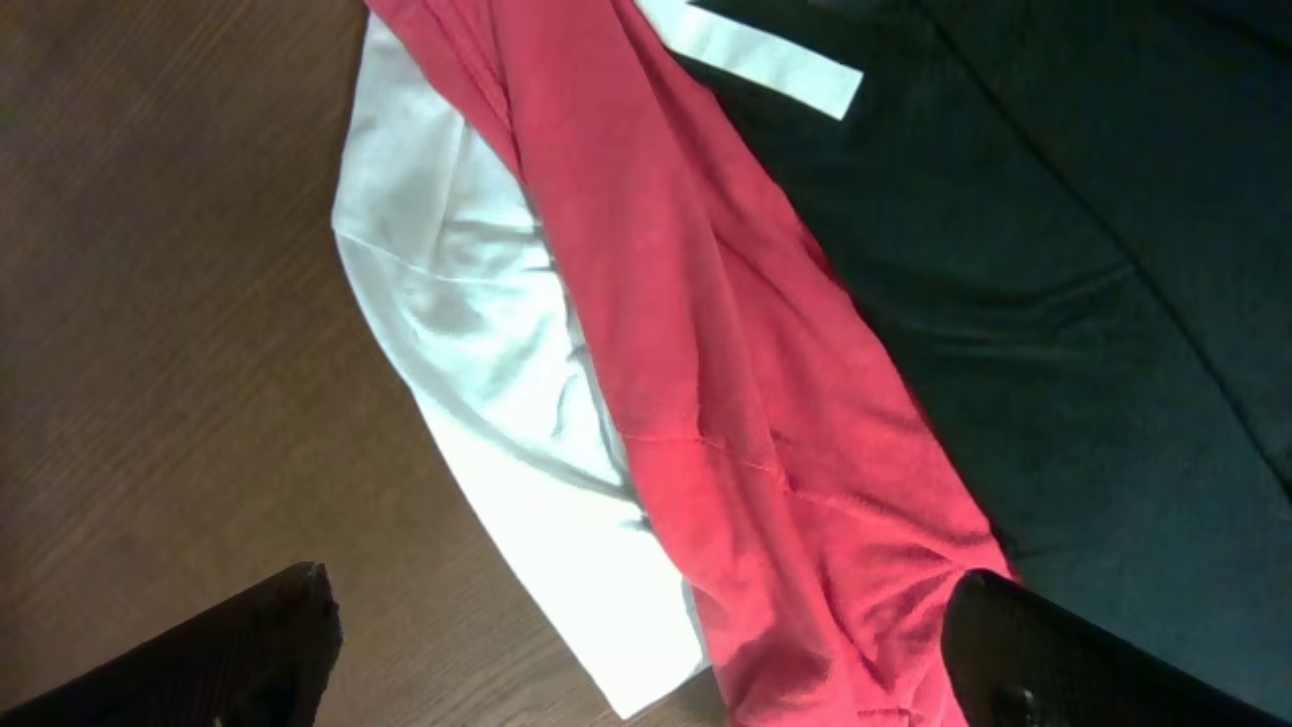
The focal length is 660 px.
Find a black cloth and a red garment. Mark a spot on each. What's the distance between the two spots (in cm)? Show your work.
Black cloth: pixel (1038, 192), depth ≈ 19.8 cm
Red garment: pixel (818, 524), depth ≈ 22.6 cm
Gap across the image ≈ 12.3 cm
Depth gap = 22.6 − 19.8 = 2.8 cm
Straight-line distance = √(gap across the image² + depth gap²) = √(12.3² + 2.8²) = 12.6 cm
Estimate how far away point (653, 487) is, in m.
0.228
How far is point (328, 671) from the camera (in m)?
0.094
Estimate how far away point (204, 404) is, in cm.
26.3
